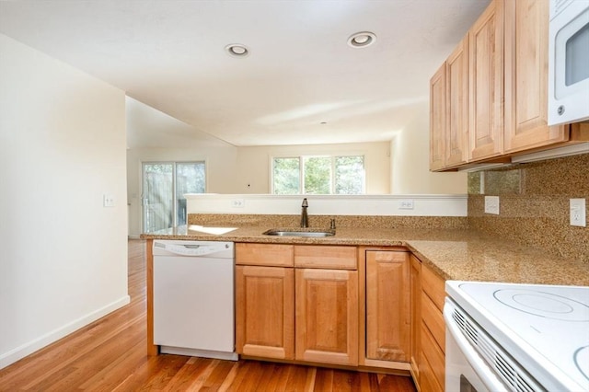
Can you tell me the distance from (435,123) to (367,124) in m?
2.65

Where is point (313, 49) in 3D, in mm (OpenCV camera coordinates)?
(136, -1058, 2109)

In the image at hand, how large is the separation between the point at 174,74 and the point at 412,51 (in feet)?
6.39

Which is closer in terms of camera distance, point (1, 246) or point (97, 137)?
point (1, 246)

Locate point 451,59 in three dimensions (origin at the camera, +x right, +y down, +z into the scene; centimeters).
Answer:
(89, -78, 167)

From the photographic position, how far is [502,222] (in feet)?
5.85

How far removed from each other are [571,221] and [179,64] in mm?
2637

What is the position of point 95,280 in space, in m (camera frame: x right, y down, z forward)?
(-1.83, 0.77, 2.69)

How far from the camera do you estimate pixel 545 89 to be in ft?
3.03

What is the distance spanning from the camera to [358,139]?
228 inches

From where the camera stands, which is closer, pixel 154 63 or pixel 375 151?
pixel 154 63

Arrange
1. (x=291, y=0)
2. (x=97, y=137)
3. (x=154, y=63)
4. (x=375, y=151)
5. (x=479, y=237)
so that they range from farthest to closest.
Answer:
(x=375, y=151), (x=97, y=137), (x=154, y=63), (x=479, y=237), (x=291, y=0)

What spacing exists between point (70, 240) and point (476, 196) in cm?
323

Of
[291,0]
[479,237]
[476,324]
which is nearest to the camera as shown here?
[476,324]

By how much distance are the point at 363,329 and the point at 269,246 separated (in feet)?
2.57

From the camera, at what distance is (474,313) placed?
82cm

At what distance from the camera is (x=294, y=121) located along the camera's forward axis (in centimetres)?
424

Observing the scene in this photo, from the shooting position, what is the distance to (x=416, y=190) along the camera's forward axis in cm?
407

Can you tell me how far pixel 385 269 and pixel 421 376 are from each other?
1.88ft

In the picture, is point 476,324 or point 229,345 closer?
point 476,324

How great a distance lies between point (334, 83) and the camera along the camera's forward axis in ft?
9.01

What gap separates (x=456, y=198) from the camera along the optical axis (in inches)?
88.2

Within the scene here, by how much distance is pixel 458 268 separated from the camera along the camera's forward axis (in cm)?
119
